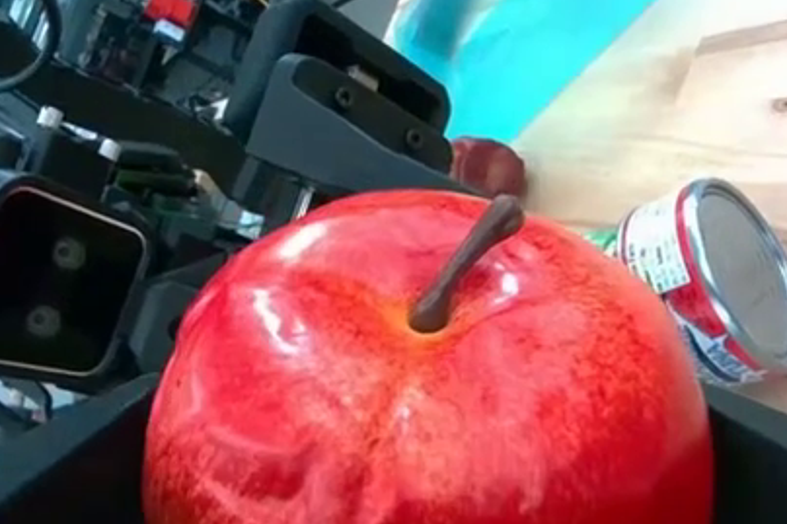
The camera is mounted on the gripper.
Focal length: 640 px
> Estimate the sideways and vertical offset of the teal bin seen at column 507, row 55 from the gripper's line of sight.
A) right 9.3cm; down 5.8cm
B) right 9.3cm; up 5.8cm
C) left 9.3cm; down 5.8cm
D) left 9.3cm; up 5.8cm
B
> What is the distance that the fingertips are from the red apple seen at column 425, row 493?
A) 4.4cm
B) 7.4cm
A
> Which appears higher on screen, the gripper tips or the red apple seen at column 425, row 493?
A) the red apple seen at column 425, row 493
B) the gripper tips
B
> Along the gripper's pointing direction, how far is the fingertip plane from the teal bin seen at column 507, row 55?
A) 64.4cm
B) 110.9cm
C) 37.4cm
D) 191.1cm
C
